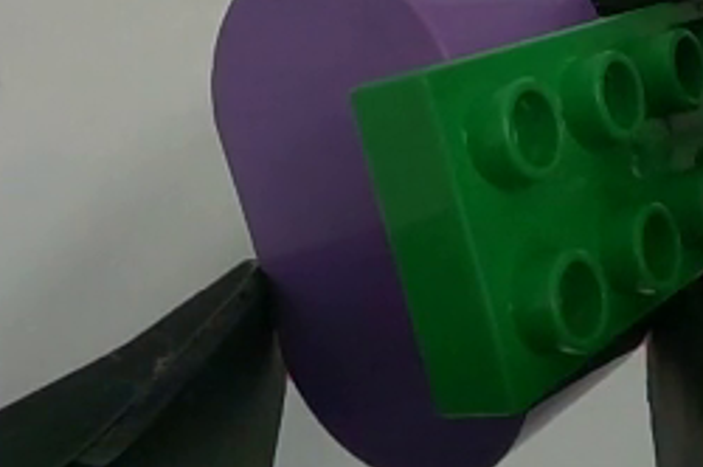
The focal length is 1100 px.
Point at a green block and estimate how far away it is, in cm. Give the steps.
Location: (569, 175)
Opposite edges: (545, 38), (626, 334)
Span in the image = √((626 - 545)² + (334 - 38)²) = 307 px
True span ≈ 3.0 cm
Depth = focal length × true span / span in the image = 1100 × 3.0 / 307 = 10.7 cm
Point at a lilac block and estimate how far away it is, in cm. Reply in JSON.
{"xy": [324, 21], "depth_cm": 12.0}
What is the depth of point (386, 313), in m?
0.126
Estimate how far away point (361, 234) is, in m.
0.125
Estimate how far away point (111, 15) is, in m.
0.328
